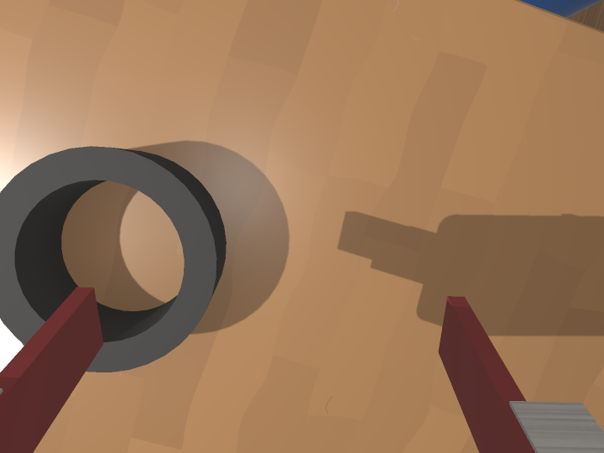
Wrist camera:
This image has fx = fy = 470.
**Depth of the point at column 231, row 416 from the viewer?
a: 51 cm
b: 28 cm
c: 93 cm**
b

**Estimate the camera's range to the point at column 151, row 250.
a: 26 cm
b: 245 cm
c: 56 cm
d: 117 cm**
a

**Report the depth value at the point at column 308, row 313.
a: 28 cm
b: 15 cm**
a

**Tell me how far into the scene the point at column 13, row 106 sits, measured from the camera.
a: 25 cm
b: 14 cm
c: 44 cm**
a

